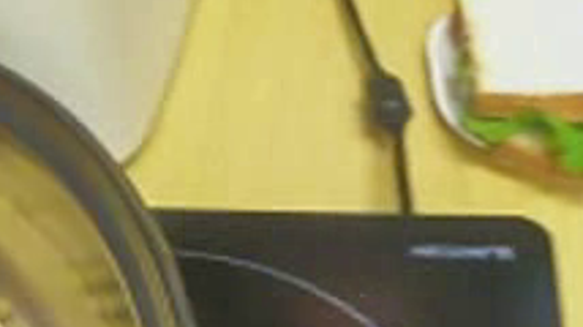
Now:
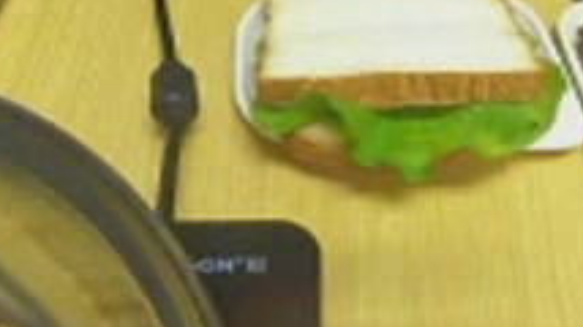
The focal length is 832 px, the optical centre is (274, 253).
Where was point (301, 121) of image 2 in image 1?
[511, 130]
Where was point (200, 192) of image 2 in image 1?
[419, 188]
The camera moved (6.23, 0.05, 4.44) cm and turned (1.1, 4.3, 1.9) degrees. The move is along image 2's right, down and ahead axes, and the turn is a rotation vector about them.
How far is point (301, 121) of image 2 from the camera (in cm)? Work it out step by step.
Same point in image 1: (511, 130)
Lens distortion: too large to triangulate
Depth by eye ~ 28.8 cm
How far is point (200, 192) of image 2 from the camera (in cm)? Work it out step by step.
Same point in image 1: (419, 188)
Lens distortion: too large to triangulate
Depth by eye ~ 29.5 cm
